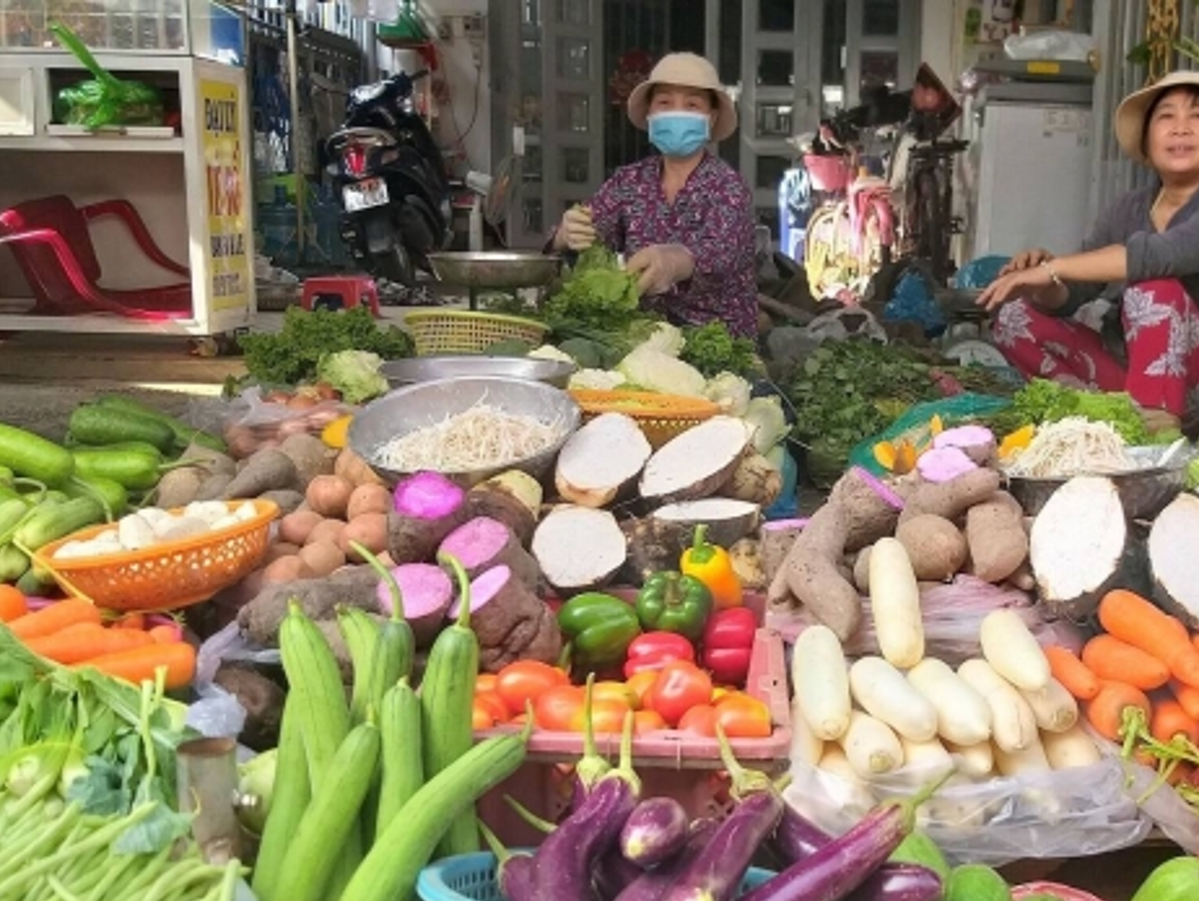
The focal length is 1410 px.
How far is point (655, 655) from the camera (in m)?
2.883
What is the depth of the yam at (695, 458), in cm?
374.0
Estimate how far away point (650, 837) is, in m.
1.768
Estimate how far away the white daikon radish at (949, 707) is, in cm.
258.2
